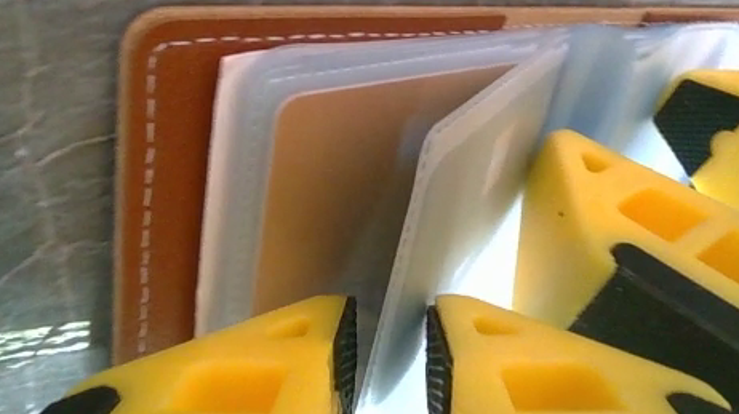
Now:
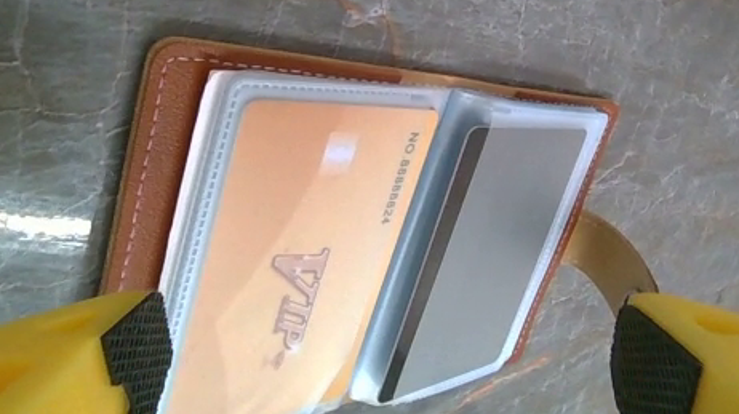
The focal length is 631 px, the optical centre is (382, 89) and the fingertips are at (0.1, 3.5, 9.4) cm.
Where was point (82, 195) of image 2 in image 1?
[22, 254]
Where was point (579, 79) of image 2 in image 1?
out of view
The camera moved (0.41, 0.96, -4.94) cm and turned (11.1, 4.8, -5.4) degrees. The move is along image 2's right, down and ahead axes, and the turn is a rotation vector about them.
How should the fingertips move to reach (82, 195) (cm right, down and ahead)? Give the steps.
Match in image 1: (22, 254)
Lens distortion: small
Without the rotation = (22, 254) rotated by (-11.1, -4.8, 5.4) degrees = (-103, 364)
Parallax in x = -103 − 82 = -185 px
Pixels from centre = -103 − 382 = -485 px
Depth = (focal length × move right − pixels from centre × move ahead) ÷ parallax = (631 × 0.41 − (-485) × (-4.94)) ÷ (-185) = (258.71 − 2395.9) ÷ (-185) = -2137.19 ÷ (-185) = 11.6 cm
Right of the camera = (x − centre x) × depth ÷ focal length = (82 − 382) × 11.6 ÷ 631 = -5.5 cm
Down from the camera = (y − centre y) × depth ÷ focal length = (195 − 89) × 11.6 ÷ 631 = 1.9 cm
From the fingertips = (right, down, depth) − fingertips = (-5.5, 1.9, 11.6) − (0.1, 3.5, 9.4) = (-5.6, -1.6, 2.2) cm
Between the fingers? no
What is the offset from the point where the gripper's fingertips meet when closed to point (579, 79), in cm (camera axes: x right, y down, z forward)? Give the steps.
Match in image 1: out of view, so can't triangulate
Depth by eye ≈ 19.9 cm
Right of the camera = (x − centre x) × depth ÷ focal length = (579 − 382) × 19.9 ÷ 631 = 6.2 cm
Down from the camera = (y − centre y) × depth ÷ focal length = (79 − 89) × 19.9 ÷ 631 = -0.3 cm
From the fingertips = (right, down, depth) − fingertips = (6.2, -0.3, 19.9) − (0.1, 3.5, 9.4) = (6.1, -3.8, 10.5) cm
Between the fingers? no
